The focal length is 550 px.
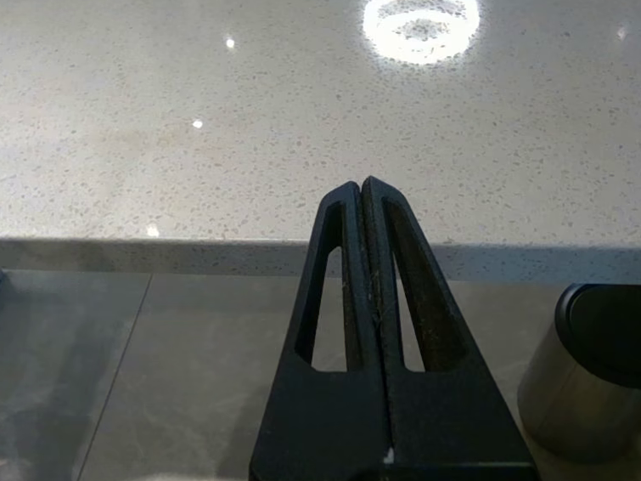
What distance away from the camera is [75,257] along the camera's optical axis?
366mm

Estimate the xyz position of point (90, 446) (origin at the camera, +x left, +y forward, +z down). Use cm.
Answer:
(46.2, 110.1, 41.4)

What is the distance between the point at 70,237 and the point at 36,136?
130 mm

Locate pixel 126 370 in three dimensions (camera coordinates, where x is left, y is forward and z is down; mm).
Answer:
(423, 1199, 286)

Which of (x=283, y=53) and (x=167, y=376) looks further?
(x=167, y=376)

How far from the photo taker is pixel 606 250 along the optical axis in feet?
1.024

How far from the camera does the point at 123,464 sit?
1.074m

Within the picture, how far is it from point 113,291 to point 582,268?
1214 mm

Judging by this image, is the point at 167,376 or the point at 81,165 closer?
the point at 81,165

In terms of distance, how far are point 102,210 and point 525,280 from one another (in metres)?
0.280

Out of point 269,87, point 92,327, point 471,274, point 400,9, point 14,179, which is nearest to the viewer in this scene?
point 471,274

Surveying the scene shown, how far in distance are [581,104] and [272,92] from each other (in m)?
0.234

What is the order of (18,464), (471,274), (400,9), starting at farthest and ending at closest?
(18,464), (400,9), (471,274)

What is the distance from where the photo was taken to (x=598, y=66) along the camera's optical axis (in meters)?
0.416

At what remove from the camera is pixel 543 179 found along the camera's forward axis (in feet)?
1.138

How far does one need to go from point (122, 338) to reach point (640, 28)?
1.151 meters

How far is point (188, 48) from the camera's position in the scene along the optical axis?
0.495 metres

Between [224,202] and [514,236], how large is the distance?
0.602ft

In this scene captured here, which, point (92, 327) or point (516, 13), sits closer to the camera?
point (516, 13)

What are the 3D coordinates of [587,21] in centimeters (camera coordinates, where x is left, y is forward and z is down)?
(-22.8, 45.6, -18.7)

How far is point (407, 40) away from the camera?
46.6 cm

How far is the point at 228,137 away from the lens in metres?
0.406

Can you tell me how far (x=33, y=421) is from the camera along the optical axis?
1142 millimetres
